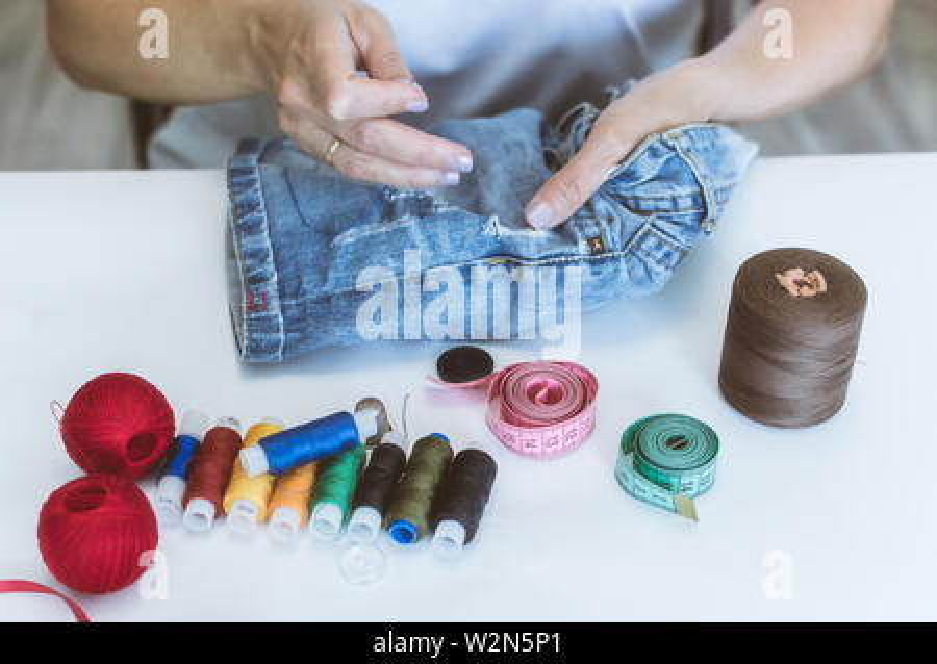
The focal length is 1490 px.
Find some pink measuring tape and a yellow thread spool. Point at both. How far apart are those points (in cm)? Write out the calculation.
Pink measuring tape: at (540, 406), depth ≈ 83.8 cm
Yellow thread spool: at (250, 488), depth ≈ 80.1 cm
Difference across the image ≈ 16.3 cm
Depth difference = 83.8 - 80.1 = 3.7 cm
Total distance = √(difference across the image² + depth difference²) = √(16.3² + 3.7²) = 16.7 cm
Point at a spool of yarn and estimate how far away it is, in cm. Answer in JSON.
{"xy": [792, 338], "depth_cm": 80.1}
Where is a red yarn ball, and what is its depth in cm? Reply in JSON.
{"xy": [96, 533], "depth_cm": 74.8}
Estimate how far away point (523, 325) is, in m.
0.90
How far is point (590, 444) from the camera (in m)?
0.84
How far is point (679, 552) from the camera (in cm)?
77.8
